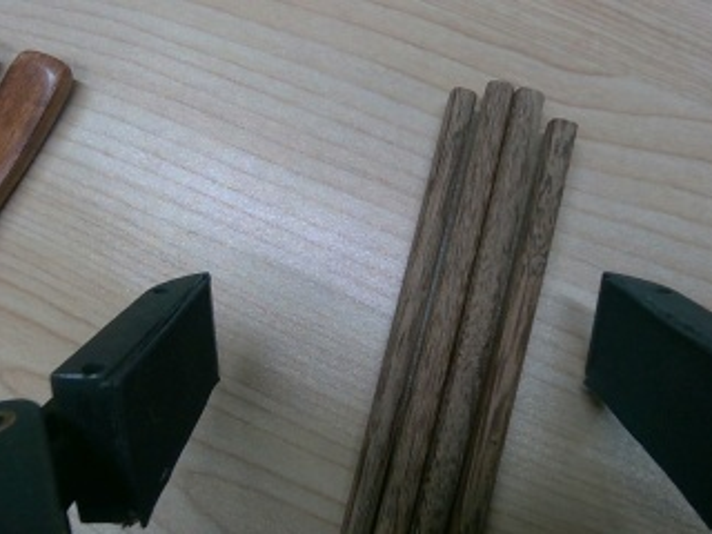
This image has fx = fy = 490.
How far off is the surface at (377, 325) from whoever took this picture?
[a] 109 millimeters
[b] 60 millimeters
[a]
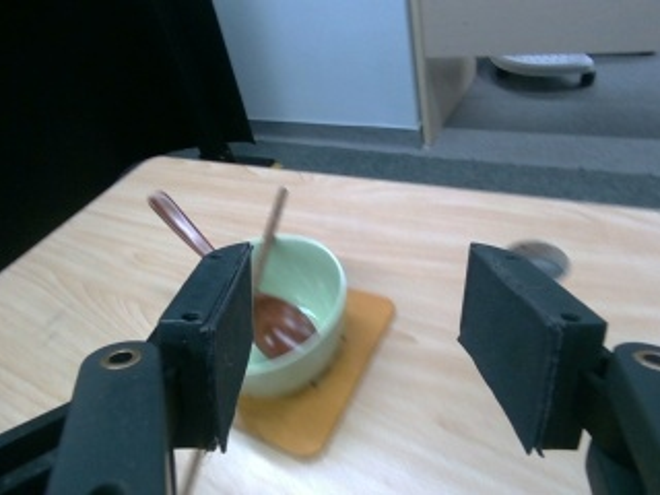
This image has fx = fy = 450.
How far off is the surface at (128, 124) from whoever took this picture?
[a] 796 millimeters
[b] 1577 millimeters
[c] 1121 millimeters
[b]
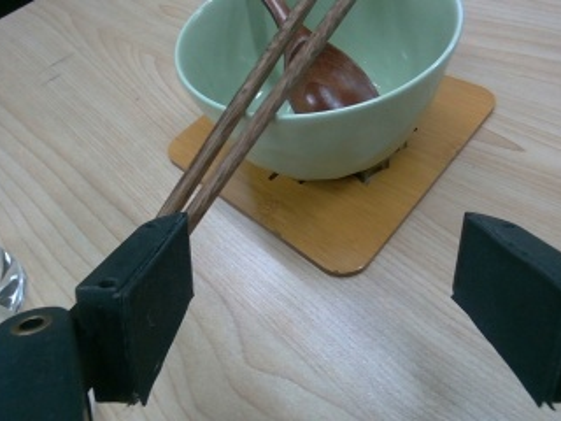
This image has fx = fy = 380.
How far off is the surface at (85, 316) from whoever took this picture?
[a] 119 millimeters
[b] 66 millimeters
[b]
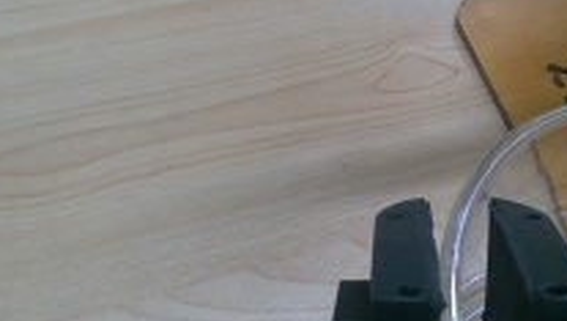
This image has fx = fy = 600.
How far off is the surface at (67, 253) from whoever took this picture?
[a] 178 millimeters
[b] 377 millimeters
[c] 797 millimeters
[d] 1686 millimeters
[a]
